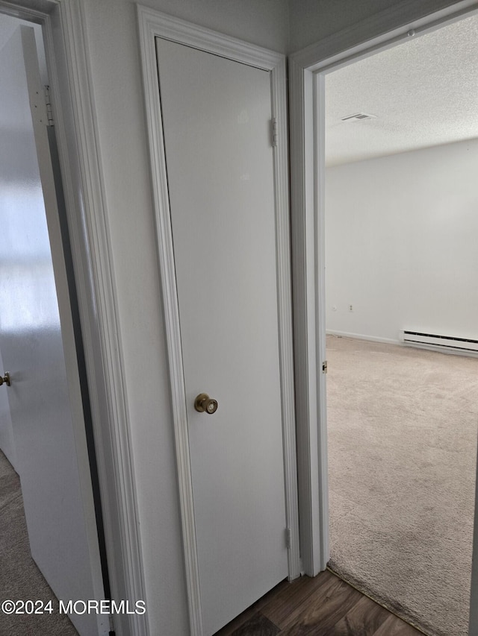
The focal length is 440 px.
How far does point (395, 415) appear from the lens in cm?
369

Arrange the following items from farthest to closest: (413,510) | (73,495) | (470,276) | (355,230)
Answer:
(355,230) → (470,276) → (413,510) → (73,495)

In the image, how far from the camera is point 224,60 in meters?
1.49

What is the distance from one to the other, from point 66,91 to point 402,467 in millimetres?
2778

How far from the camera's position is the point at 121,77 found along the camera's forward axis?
1261 millimetres

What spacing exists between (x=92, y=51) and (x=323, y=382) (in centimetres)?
147

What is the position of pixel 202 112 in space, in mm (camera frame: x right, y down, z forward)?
(-121, -677, 1440)

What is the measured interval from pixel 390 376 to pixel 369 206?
2549 mm

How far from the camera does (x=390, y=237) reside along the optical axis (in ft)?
19.2

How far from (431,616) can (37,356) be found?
182 cm

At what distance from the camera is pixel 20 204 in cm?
146

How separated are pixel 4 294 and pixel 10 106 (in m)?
0.72

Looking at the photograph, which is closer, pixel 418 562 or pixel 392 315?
pixel 418 562

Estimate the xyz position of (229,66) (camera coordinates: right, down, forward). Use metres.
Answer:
(-0.03, -0.86, 1.50)

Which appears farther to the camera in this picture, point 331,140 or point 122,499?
point 331,140

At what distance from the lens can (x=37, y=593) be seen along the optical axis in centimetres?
193

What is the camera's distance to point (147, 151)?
133 centimetres

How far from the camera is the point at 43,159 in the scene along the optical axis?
1238 millimetres

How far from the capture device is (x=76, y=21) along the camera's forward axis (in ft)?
3.80

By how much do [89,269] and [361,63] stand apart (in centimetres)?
221

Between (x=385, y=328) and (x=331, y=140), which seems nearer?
(x=331, y=140)

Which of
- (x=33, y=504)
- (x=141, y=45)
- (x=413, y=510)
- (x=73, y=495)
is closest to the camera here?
(x=141, y=45)

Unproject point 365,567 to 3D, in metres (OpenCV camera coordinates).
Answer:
(0.58, 1.14, 2.00)
